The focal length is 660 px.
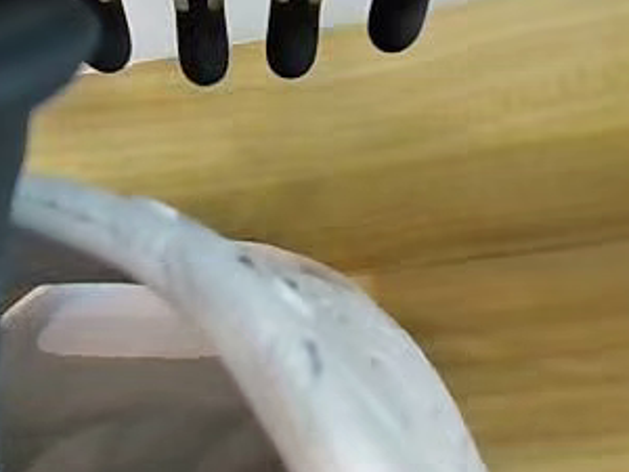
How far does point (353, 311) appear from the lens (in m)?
0.12

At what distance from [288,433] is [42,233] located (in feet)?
0.14

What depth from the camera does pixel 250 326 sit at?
0.08 m

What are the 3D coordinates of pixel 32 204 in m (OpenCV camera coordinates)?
(-0.039, -0.004, 0.087)

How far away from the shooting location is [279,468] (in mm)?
136

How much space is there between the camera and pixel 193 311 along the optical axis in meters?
0.08

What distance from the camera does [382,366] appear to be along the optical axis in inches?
3.80

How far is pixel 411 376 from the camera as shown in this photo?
4.52 inches

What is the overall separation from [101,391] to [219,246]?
75 mm

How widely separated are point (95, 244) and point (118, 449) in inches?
2.71

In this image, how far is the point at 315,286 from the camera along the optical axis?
11.5cm

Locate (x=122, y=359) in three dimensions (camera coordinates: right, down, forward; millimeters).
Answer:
(-45, 30, 154)

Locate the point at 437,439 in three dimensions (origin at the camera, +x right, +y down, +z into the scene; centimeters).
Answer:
(1.6, 2.8, 10.0)

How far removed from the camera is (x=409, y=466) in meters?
0.08

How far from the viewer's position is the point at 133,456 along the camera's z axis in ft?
0.46
